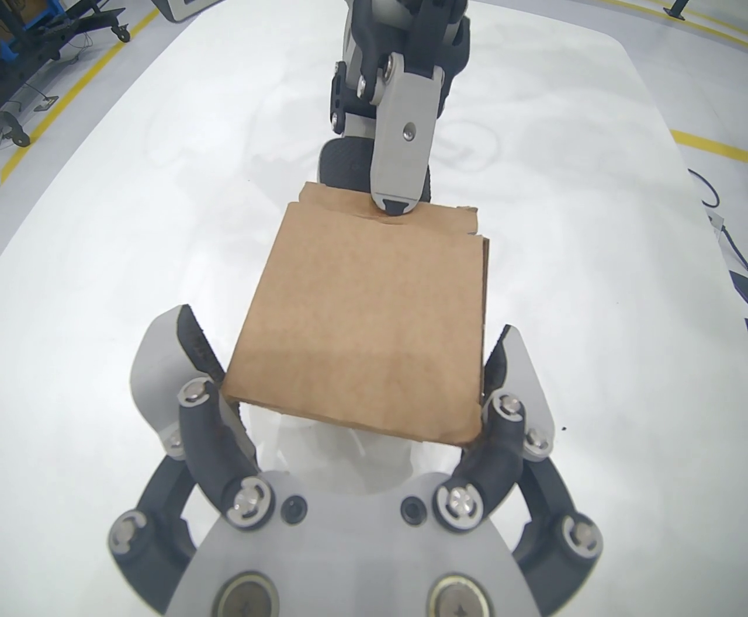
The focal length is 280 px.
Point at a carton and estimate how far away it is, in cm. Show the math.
Position in the image: (362, 326)
Endpoints: (255, 293), (484, 330)
Span in the image = sqrt((484 - 255)^2 + (330 - 293)^2) = 232 px
Real span ≈ 8.5 cm
Depth = focal length * real span / span in the image = 280 * 8.5 / 232 = 10.3 cm
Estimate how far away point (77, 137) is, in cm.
118.2
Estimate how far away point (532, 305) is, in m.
0.190
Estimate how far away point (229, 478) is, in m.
0.061
